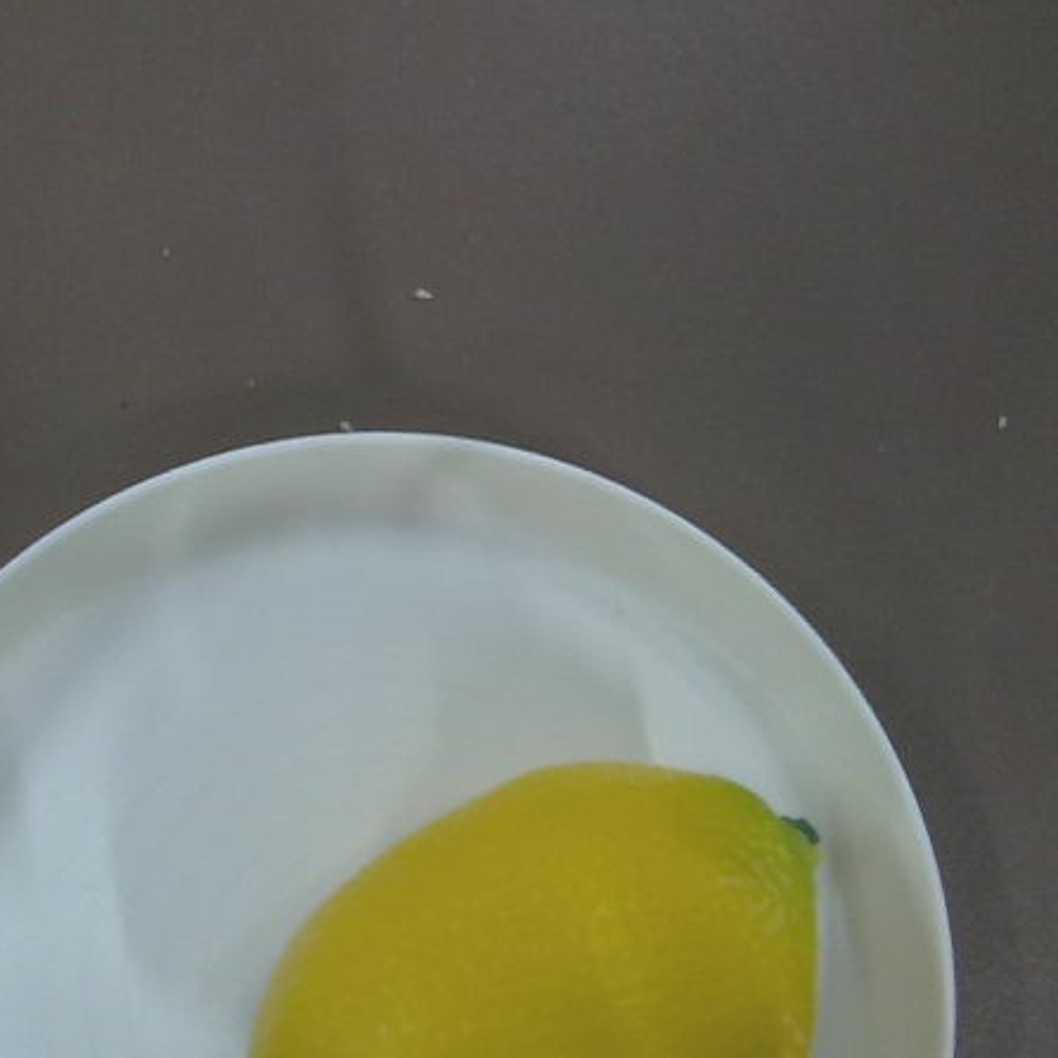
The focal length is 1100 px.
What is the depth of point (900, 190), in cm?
19.4
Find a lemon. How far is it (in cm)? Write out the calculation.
Position in the image: (602, 910)
Endpoints: (318, 910), (813, 910)
Span in pixels = 813 − 318 = 495 px
Actual span ≈ 7.4 cm
Depth = focal length × actual span / span in pixels = 1100 × 7.4 / 495 = 16.4 cm
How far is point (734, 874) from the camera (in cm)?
15.6
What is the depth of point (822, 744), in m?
0.18
